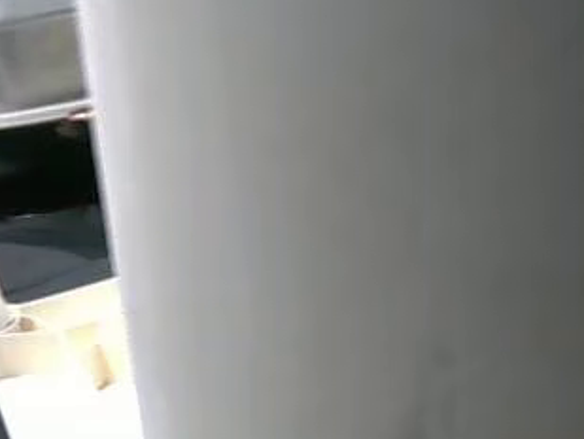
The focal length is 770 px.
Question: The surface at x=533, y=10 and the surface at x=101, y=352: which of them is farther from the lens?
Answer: the surface at x=101, y=352

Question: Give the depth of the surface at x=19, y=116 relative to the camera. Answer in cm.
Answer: roughly 75.5 cm

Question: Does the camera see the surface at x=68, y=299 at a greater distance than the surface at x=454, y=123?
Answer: yes

